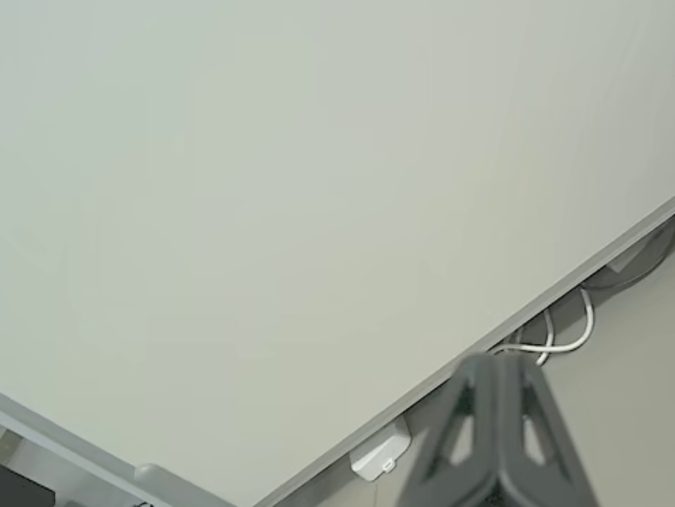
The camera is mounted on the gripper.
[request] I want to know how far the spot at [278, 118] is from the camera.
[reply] 74.8 centimetres
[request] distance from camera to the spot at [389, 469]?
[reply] 98.2 centimetres
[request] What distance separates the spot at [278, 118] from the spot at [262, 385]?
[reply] 36.1 centimetres
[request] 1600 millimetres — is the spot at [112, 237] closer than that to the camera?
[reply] Yes
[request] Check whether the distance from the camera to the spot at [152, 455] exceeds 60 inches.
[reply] No
